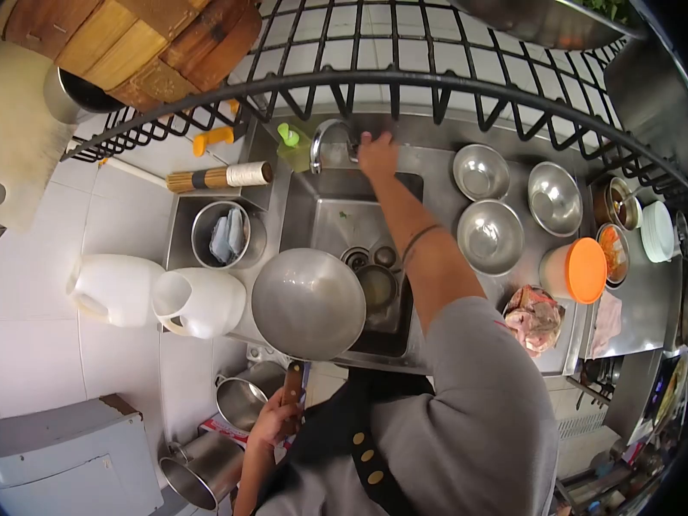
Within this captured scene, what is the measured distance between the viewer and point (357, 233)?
913 mm

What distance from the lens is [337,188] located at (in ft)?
3.01

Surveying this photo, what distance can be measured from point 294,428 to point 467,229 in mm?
581

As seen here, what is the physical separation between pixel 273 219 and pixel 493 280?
1.945ft

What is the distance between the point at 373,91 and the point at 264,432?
0.78m

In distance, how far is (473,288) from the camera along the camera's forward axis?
0.34m

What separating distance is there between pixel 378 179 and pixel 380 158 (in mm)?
57

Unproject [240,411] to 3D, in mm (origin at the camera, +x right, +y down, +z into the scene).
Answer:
(-450, 696, 982)

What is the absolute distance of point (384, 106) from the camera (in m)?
0.53

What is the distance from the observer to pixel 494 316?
10.07 inches

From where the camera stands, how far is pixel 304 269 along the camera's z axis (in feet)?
2.31

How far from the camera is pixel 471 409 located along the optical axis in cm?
16.3

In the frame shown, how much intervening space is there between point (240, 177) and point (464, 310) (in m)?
0.48

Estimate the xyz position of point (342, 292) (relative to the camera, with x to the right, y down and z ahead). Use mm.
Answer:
(-4, 89, 677)

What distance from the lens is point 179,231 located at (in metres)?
0.59

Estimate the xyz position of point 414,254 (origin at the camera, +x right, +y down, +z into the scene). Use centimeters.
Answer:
(10.8, -0.5, 39.9)

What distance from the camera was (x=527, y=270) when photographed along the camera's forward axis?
1.852ft

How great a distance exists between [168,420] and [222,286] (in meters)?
0.67
